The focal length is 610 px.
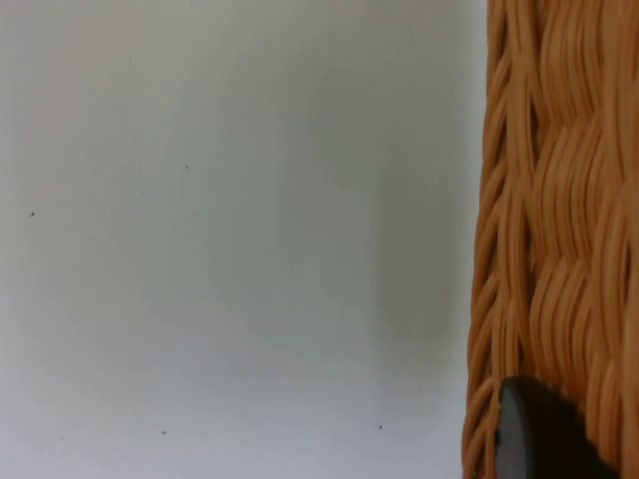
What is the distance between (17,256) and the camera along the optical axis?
221mm

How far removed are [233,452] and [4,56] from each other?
179mm

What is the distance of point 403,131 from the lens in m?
0.305

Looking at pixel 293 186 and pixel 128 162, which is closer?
pixel 128 162

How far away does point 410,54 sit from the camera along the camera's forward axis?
0.304 metres

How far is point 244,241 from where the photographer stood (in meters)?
0.264

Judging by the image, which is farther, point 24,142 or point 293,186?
point 293,186

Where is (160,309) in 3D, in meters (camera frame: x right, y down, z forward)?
(-0.066, 0.024, 0.247)

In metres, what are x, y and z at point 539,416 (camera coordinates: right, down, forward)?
(0.036, 0.027, 0.101)

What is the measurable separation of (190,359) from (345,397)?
82 millimetres

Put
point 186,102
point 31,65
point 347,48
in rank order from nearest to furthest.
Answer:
point 31,65 → point 186,102 → point 347,48

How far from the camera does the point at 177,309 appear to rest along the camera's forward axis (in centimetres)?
25.1

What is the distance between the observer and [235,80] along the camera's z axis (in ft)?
0.849

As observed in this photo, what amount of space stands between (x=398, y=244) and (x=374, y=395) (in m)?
0.076

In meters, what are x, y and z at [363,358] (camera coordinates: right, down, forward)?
(0.020, 0.053, 0.300)

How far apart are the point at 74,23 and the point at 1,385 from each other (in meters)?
0.134

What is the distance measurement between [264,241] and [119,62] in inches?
3.61

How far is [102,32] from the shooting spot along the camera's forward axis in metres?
0.232

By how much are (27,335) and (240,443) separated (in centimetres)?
9.9

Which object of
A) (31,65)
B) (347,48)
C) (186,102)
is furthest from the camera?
(347,48)

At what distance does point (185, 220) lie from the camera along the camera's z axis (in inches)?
9.88

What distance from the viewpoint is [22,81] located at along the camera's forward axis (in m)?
0.219

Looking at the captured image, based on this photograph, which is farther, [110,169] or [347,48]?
[347,48]
